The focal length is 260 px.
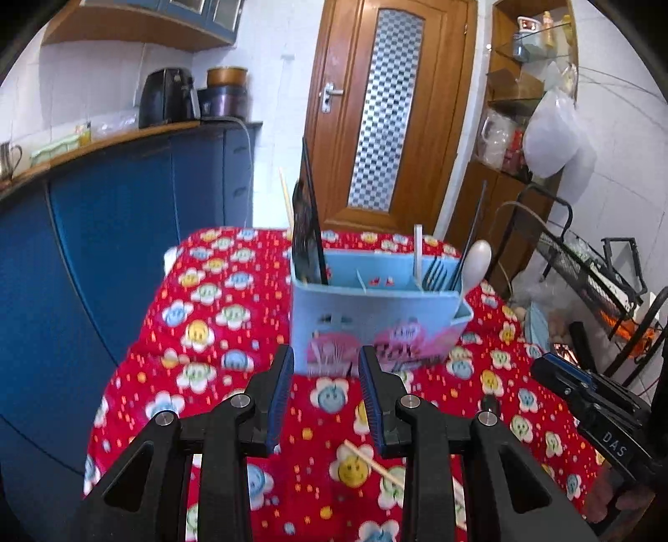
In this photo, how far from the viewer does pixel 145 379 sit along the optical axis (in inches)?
7.89

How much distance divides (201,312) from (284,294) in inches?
4.43

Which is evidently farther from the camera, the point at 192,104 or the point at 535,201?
the point at 192,104

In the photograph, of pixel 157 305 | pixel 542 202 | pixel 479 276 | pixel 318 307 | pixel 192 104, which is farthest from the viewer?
pixel 192 104

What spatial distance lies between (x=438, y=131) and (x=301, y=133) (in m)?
0.774

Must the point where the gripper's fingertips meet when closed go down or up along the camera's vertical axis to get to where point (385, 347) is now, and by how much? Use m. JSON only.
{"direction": "down", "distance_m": 0.023}

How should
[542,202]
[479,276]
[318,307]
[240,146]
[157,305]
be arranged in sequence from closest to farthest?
[318,307]
[479,276]
[157,305]
[542,202]
[240,146]

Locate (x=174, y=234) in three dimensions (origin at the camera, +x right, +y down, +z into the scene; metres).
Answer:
(-0.553, -0.182, 0.795)

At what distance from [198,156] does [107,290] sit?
1.933 feet

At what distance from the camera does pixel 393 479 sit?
0.541 feet

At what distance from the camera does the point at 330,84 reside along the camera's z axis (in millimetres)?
1066

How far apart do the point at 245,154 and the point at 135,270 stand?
90.0cm

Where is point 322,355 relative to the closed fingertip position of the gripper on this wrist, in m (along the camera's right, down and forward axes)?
(-0.005, 0.028, 0.099)

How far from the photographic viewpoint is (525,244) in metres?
0.660

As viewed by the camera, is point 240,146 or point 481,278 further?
point 240,146

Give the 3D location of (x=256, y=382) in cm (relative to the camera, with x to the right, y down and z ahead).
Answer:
(-2.7, 3.6, 8.9)

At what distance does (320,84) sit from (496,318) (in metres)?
1.377

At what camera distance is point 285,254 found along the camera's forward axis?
1.406 feet

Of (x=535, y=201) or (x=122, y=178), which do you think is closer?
(x=122, y=178)

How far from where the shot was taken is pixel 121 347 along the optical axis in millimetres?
580

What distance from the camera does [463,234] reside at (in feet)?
3.739

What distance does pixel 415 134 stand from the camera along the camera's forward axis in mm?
1194

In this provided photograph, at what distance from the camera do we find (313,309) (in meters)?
0.203

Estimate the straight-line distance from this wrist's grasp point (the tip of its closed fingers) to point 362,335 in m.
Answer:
0.095

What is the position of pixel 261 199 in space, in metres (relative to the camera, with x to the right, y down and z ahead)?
(-0.424, -0.542, 1.524)

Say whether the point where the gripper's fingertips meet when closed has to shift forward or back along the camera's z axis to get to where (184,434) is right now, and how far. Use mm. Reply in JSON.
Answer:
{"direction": "back", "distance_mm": 71}

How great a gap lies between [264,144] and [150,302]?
3.575ft
